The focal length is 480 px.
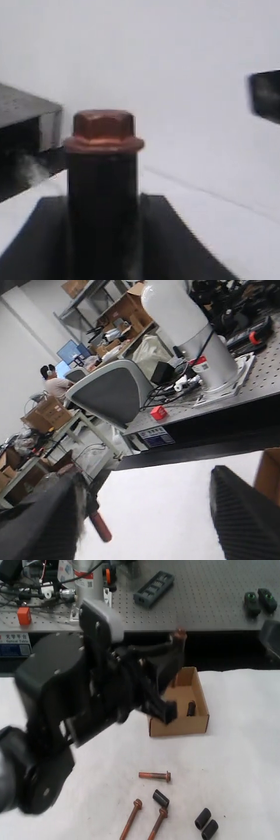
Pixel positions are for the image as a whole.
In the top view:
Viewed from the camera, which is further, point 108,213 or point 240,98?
point 240,98

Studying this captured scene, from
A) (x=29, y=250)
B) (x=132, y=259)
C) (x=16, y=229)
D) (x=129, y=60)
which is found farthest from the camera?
(x=129, y=60)

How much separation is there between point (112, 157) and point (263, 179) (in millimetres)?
598

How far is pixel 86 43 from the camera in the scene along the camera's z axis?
2.400 feet

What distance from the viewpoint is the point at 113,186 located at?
0.349ft

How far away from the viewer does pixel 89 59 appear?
73.7 centimetres

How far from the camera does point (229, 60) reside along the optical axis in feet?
2.132

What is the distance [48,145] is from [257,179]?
293mm

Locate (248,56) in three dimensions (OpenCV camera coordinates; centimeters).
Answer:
(13.9, -10.9, 63.7)

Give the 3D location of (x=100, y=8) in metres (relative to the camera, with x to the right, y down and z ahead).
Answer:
(-0.058, -0.195, 0.704)

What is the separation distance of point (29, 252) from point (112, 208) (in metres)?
0.023

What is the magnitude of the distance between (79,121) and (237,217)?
533 mm

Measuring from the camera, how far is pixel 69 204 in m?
0.109

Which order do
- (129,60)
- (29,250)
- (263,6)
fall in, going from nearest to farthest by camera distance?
(29,250), (263,6), (129,60)

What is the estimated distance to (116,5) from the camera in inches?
27.26

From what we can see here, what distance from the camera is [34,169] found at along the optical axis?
0.610 meters

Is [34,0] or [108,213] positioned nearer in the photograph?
[108,213]

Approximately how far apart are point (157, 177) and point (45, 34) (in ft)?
0.970

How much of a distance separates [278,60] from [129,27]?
210mm

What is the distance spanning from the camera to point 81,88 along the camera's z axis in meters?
0.757

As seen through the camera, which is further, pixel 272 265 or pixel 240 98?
pixel 240 98

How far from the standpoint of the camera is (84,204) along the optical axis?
0.107 m

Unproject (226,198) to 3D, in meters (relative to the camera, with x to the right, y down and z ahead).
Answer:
(0.111, 0.075, 0.653)
